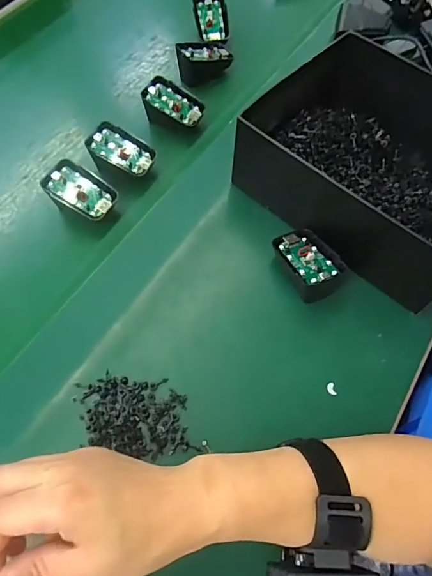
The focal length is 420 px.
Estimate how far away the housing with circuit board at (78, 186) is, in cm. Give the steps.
Endpoints: (47, 173), (112, 209)
Actual size ≈ 7.7 cm
Size in pixels = √((112 − 47)² + (209 − 173)²) = 74 px
Depth = focal length × actual size / size in pixels = 420 × 7.7 / 74 = 43.7 cm
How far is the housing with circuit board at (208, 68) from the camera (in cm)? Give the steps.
Endpoints: (177, 59), (233, 59)
Actual size ≈ 7.2 cm
Size in pixels = 233 − 177 = 56 px
Depth = focal length × actual size / size in pixels = 420 × 7.2 / 56 = 54.0 cm
